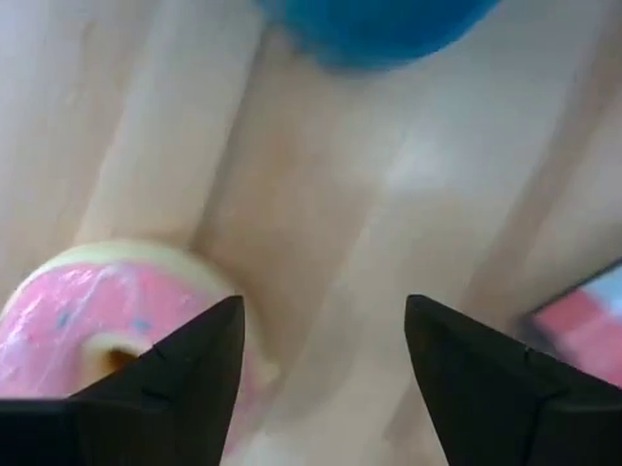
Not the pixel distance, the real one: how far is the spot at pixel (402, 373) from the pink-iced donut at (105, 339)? About 3.7 inches, straight-line.
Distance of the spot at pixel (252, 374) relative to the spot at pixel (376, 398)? ~1.7 inches
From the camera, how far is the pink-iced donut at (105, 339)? I'd say 4.8 inches.
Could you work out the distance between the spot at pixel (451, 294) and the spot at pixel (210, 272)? Close to 3.0 inches.
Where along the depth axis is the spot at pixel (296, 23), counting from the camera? Close to 5.1 inches.
